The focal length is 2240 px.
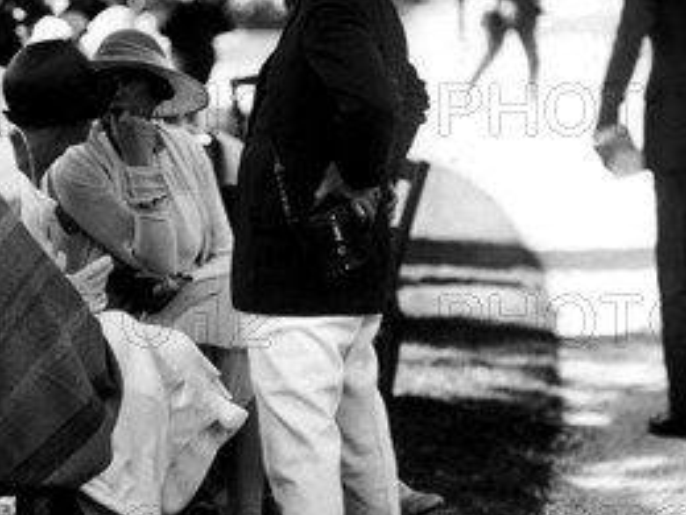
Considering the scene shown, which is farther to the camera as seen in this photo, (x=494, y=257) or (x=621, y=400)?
(x=494, y=257)

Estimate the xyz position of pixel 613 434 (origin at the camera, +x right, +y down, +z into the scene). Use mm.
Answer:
(1006, 659, 8496)

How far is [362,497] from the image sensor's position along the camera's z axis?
224 inches

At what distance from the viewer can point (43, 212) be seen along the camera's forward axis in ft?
19.3

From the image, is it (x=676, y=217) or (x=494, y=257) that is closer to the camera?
(x=676, y=217)

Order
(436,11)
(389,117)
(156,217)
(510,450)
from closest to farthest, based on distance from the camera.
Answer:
(389,117) < (156,217) < (510,450) < (436,11)

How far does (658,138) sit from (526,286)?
380cm

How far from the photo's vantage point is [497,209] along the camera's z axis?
49.4 ft

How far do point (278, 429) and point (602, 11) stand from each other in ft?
70.6

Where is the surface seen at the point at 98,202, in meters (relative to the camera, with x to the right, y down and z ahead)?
(-0.67, -0.15, 6.11)

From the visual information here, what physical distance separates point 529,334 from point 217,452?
185 inches

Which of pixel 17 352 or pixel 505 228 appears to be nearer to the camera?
pixel 17 352

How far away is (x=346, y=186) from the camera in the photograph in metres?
5.29

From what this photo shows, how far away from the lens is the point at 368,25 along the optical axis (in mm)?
5275

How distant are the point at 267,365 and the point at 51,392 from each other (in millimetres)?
519

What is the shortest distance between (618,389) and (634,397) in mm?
190

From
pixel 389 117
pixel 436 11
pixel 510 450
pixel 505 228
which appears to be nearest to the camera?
pixel 389 117

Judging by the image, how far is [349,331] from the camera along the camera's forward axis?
17.7 ft

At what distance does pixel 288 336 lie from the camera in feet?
17.5

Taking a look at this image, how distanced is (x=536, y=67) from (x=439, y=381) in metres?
11.4

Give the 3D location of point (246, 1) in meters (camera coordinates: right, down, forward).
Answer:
(-1.25, -3.34, 29.23)

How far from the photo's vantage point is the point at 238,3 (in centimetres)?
2918

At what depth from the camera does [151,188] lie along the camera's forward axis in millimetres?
6345
